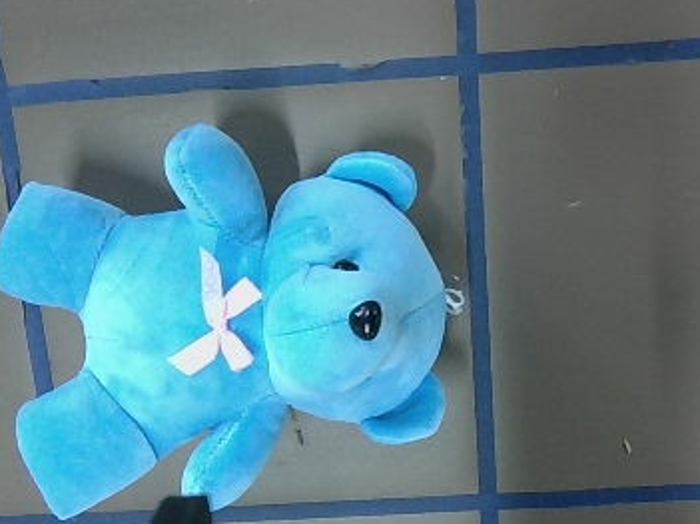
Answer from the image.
closer to viewer pixel (10, 391) vs the teddy at pixel (232, 321)	The teddy at pixel (232, 321).
direct distance pixel (10, 391)–the teddy at pixel (232, 321)	156 millimeters.
pixel (627, 453) camera depth	475 millimeters.
pixel (685, 281) to pixel (286, 4) dist	244 millimeters.
pixel (286, 4) camera range	463 millimeters.
viewer distance to pixel (150, 319)	429 millimeters.
pixel (78, 20) range from camera	475 millimeters.
